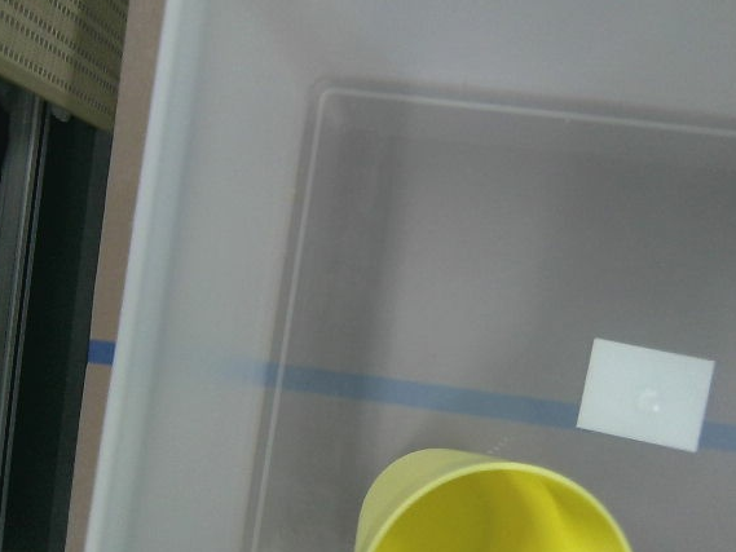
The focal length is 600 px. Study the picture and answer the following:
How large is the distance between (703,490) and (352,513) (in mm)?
134

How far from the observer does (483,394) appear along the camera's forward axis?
0.768 ft

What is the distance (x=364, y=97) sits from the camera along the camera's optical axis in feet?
0.81

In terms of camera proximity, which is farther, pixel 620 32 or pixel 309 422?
pixel 309 422

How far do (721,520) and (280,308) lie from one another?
18.8 centimetres

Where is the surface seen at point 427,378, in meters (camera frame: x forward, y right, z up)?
(0.237, 0.024, -0.041)

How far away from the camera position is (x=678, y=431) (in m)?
0.22

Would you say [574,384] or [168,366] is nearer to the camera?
[168,366]

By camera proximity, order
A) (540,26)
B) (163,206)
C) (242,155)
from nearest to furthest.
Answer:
(163,206) < (242,155) < (540,26)

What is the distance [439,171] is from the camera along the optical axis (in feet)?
0.79

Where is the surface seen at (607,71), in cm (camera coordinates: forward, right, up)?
(22.7, 9.0, 7.7)

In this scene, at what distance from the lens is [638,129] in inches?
9.07

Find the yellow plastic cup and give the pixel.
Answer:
[498, 528]

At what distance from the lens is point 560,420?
230 mm

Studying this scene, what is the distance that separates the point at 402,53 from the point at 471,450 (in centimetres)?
15.8

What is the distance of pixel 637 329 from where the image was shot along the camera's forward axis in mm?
228

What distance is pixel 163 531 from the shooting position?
6.99 inches

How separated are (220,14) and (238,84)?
0.03 meters

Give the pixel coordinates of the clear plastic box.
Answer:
(208, 303)
